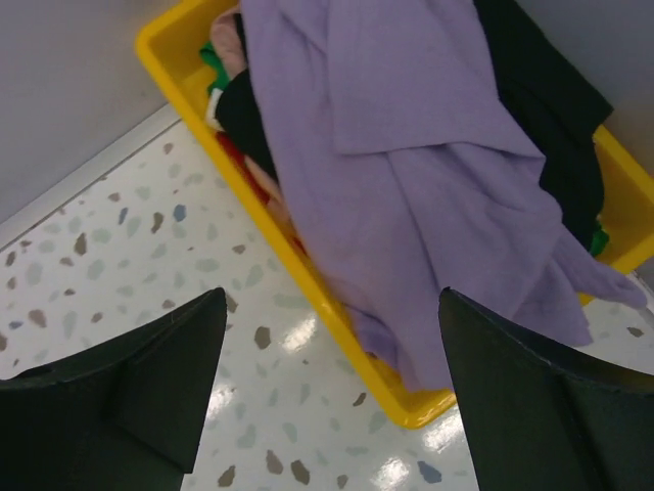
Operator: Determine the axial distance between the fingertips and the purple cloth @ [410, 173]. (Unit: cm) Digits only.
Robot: 9.7
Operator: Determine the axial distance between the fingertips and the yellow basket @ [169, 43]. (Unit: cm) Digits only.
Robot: 25.9
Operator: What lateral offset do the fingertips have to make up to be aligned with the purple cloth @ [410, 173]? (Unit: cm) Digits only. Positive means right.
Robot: +4.4
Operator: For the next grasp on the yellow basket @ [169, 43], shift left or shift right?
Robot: left
